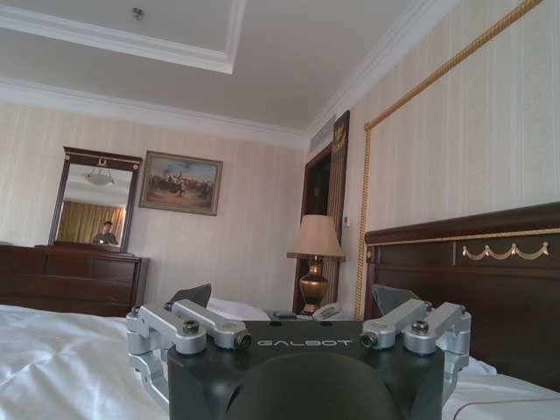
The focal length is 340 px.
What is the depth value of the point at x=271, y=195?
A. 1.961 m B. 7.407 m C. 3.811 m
C.
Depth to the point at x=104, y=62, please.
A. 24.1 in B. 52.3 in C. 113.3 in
C.
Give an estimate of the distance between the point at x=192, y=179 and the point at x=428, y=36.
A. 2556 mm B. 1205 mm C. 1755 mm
A.
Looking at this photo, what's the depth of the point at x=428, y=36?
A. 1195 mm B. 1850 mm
B.
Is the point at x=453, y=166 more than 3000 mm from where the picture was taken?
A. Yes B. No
B.
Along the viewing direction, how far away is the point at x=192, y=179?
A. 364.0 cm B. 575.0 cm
A.
